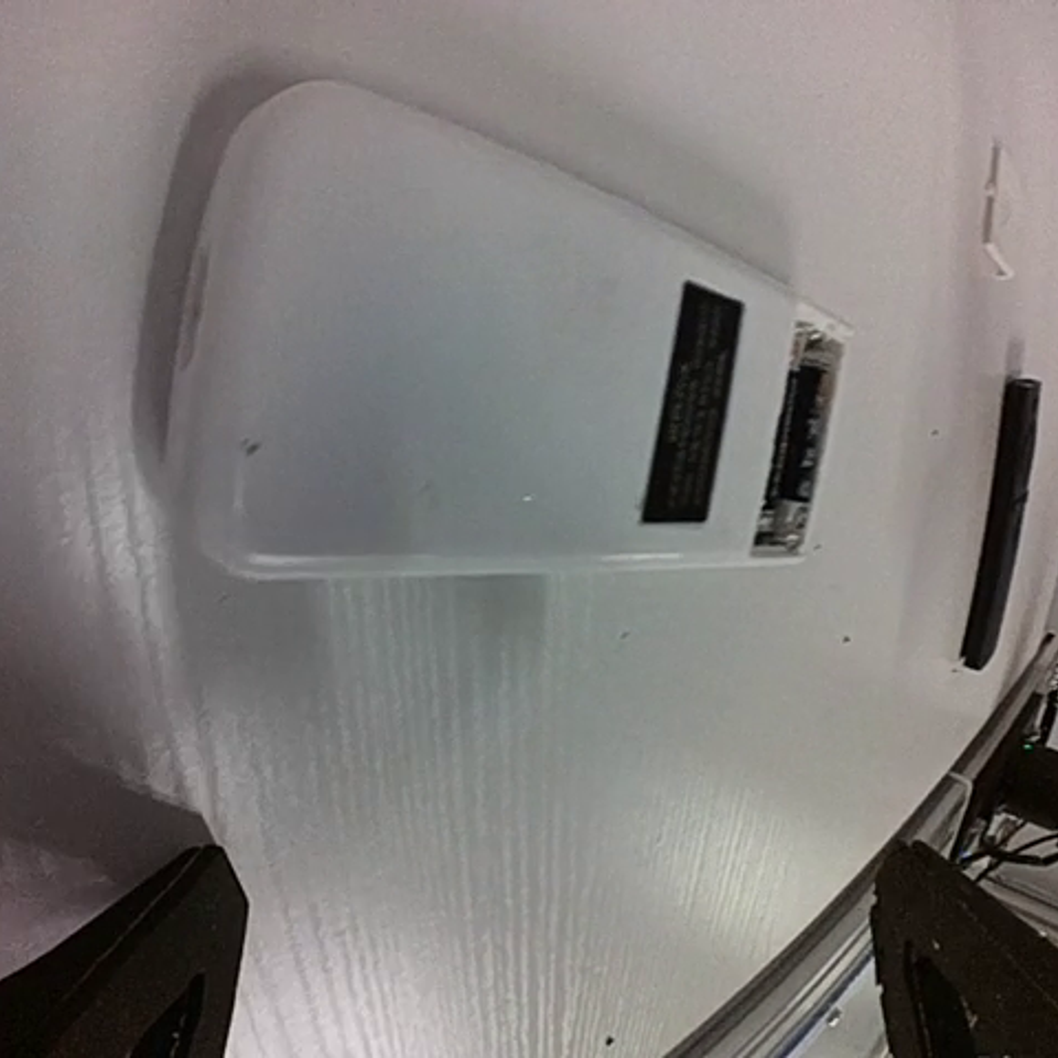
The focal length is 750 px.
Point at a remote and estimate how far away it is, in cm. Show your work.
Location: (466, 353)
Edge pixels: (465, 573), (546, 169)
Size in the image = √((546 − 465)² + (573 − 169)²) = 412 px
True size ≈ 5.2 cm
Distance = focal length × true size / size in the image = 750 × 5.2 / 412 = 9.5 cm
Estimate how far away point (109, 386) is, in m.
0.075
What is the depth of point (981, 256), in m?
0.255
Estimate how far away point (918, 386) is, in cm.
22.6
